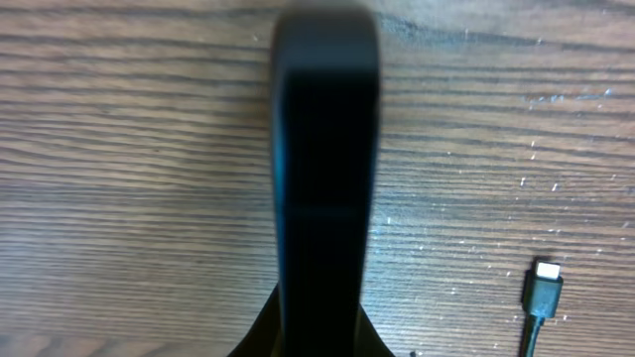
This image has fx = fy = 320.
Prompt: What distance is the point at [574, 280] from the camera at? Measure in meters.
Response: 0.140 meters

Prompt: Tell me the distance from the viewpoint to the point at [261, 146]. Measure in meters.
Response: 0.126 meters

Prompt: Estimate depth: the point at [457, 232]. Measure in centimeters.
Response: 13.5 centimeters

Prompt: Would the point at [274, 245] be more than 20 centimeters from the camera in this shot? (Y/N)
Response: N

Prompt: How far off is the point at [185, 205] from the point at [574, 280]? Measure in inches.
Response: 6.8 inches

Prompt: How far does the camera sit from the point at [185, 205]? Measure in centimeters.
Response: 13.8 centimeters

